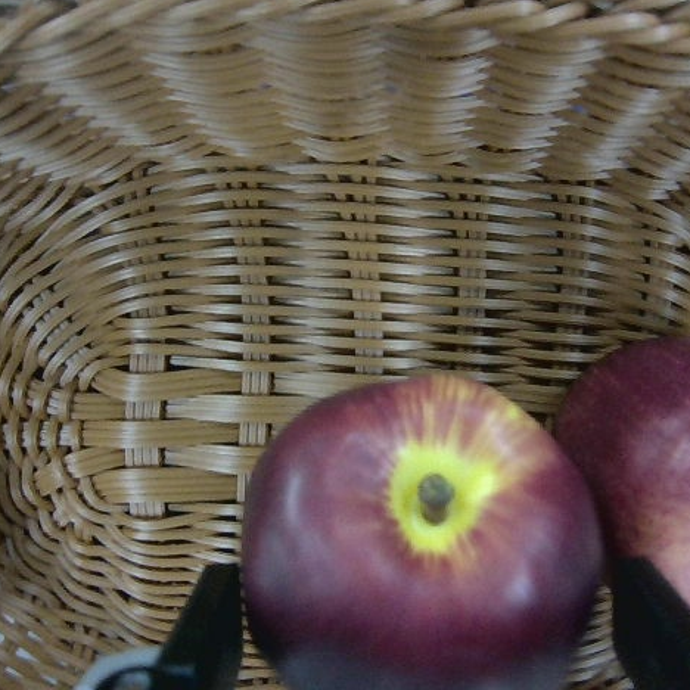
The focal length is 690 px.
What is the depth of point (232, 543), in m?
0.216
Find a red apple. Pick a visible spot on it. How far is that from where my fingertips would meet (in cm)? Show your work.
Where the fingertips would meet: at (423, 583), depth: about 16.0 cm
Red apple: at (423, 549), depth: about 13.2 cm
Ahead = object depth - fingertip depth = 13.2 - 16.0 = -2.8 cm
Right of the fingertips: about -0.2 cm
Down from the fingertips: about -1.7 cm
Total distance = sqrt(ahead^2 + right^2 + down^2) = sqrt((-2.8)^2 + (-0.2)^2 + (-1.7)^2) = 3.3 cm
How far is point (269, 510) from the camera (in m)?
0.140
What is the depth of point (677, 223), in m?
0.216
